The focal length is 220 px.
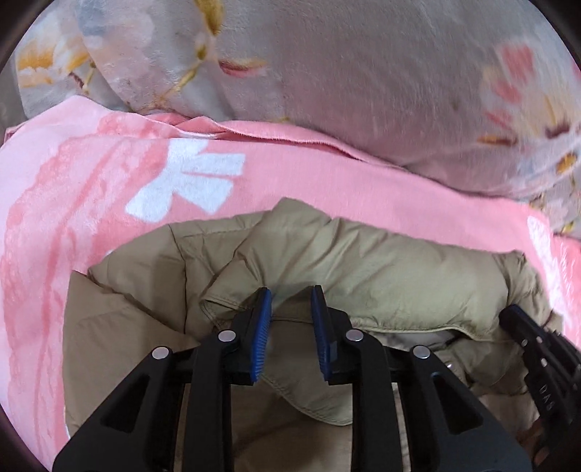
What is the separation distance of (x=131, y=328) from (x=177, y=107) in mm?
238

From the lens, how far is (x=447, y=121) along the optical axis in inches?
5.92

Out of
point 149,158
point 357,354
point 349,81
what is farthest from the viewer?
point 149,158

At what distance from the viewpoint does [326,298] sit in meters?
0.115

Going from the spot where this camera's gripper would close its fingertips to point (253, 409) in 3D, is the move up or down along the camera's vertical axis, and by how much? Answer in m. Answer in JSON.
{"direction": "down", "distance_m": 0.055}

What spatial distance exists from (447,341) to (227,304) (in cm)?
14.6

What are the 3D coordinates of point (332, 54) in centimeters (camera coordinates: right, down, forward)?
(3.2, -14.1, 13.1)

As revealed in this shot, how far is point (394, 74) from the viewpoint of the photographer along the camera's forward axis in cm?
13.0

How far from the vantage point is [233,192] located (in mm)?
179

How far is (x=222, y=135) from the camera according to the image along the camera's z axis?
21.7cm

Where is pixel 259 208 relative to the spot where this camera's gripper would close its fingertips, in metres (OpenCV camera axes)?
(-0.024, -0.056, 0.045)

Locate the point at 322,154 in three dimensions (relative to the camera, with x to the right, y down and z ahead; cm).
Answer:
(3.4, -8.6, 22.6)

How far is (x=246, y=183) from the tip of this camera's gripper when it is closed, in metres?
0.104

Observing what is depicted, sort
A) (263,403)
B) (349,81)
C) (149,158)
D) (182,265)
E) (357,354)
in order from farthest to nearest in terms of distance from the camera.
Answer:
(149,158), (349,81), (182,265), (263,403), (357,354)

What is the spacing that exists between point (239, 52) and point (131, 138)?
0.477ft

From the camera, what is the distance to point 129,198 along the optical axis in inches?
6.23

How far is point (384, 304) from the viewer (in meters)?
0.108

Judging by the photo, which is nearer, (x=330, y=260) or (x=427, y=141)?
(x=330, y=260)

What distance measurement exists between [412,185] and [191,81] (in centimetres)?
27.1

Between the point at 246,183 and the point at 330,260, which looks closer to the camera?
the point at 330,260

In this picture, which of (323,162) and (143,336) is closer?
(143,336)

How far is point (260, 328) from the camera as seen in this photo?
8.4 cm

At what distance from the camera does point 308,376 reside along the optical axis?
0.299ft

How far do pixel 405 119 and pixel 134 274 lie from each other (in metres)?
0.250

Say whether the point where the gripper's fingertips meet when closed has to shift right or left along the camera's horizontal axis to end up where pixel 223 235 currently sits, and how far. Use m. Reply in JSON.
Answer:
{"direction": "left", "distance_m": 0.041}

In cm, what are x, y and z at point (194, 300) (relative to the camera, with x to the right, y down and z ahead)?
(-5.3, 3.6, 11.1)

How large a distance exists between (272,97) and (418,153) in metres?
0.171
